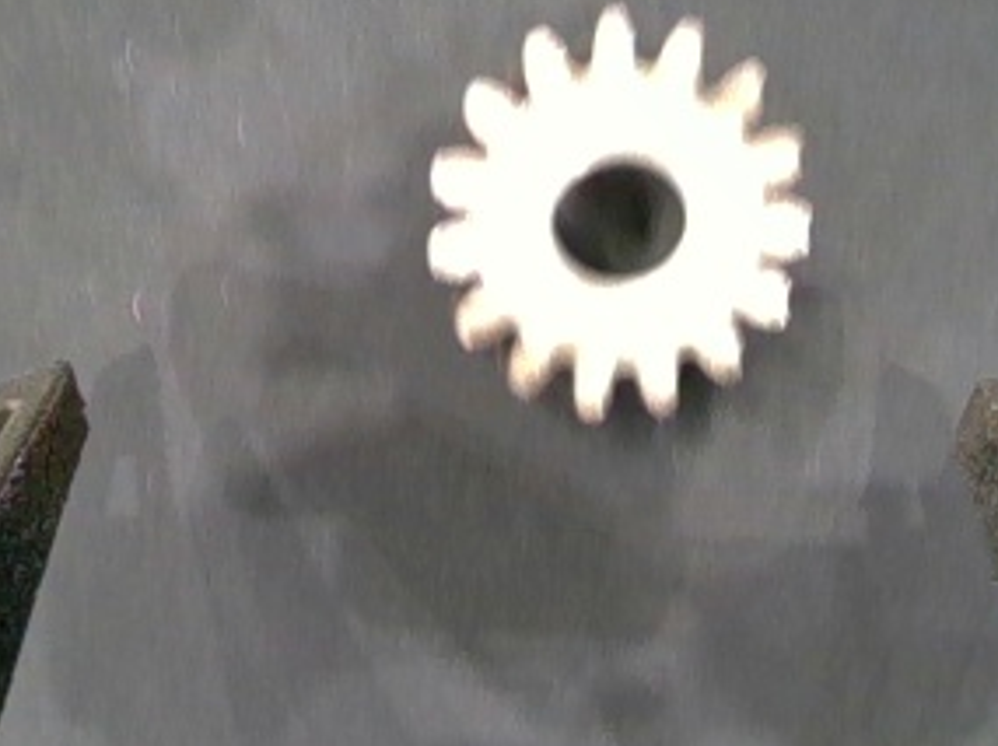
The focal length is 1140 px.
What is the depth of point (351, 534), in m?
0.153
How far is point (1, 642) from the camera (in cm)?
10.2
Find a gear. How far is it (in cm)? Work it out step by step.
Position in the image: (618, 243)
Edge pixels: (451, 282), (799, 143)
Apparent size = sqrt((799 - 451)^2 + (282 - 143)^2) = 375 px
Actual size: about 4.2 cm
Depth = focal length * actual size / apparent size = 1140 * 4.2 / 375 = 12.8 cm
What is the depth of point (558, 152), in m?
0.129
